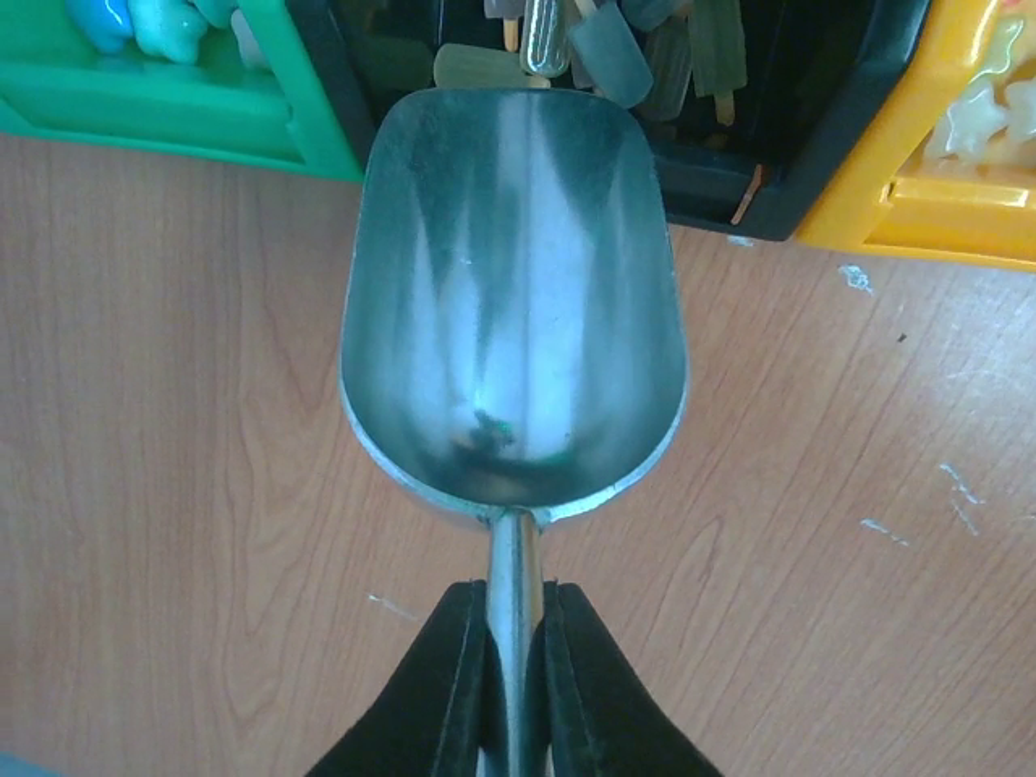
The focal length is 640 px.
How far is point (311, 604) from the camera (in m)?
0.296
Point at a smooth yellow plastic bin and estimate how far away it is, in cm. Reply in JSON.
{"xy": [886, 203], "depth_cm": 15.1}
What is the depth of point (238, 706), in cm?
33.5
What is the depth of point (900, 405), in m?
0.213
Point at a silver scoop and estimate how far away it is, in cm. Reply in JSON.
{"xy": [515, 373], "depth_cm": 11.6}
